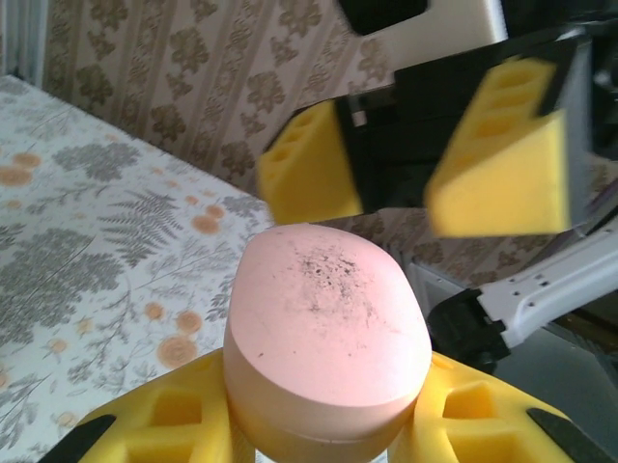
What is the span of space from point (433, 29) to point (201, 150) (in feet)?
2.017

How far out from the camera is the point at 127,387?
1.099ft

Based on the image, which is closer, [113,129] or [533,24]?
[533,24]

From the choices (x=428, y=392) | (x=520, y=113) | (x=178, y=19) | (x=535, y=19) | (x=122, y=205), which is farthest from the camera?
(x=178, y=19)

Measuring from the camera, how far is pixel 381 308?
72mm

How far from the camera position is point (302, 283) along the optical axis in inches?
2.94

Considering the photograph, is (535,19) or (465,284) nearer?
(535,19)

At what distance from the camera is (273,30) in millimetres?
586

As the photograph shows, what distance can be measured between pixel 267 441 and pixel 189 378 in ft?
0.066

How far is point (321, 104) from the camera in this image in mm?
177

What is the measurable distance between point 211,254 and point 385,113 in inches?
14.88

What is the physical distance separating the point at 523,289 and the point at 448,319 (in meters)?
0.086

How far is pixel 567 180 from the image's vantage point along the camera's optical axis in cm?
10.0

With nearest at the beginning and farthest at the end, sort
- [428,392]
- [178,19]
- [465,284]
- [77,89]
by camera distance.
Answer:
[428,392]
[178,19]
[77,89]
[465,284]

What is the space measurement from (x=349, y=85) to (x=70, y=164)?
433mm

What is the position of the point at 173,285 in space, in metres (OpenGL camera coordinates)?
(-0.165, -0.063, -0.444)

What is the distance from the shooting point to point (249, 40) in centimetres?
59.9

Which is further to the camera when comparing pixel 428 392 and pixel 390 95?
pixel 390 95

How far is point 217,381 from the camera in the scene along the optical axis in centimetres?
7.2

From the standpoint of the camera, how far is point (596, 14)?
0.185 m

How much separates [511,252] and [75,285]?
73.3cm

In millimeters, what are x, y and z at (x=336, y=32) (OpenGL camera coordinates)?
(37, 308, -576)

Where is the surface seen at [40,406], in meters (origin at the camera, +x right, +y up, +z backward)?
(-0.216, -0.138, -0.295)
